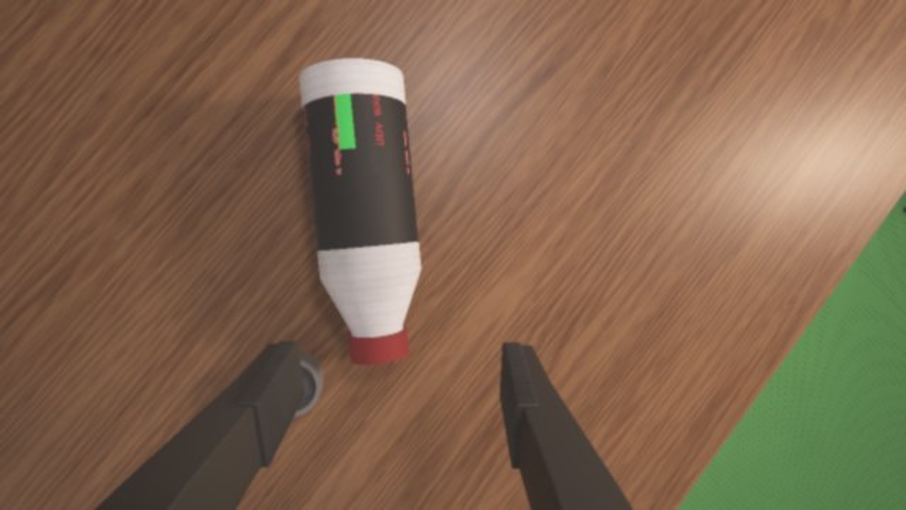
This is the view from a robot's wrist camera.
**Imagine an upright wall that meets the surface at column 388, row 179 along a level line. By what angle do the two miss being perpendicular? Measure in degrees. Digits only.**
30

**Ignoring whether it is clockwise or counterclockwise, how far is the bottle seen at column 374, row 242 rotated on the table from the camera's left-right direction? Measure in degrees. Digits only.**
85

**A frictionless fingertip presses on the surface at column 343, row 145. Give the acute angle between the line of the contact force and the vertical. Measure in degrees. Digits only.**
14

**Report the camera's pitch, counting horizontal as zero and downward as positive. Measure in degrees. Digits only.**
80

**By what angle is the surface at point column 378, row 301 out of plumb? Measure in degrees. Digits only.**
65

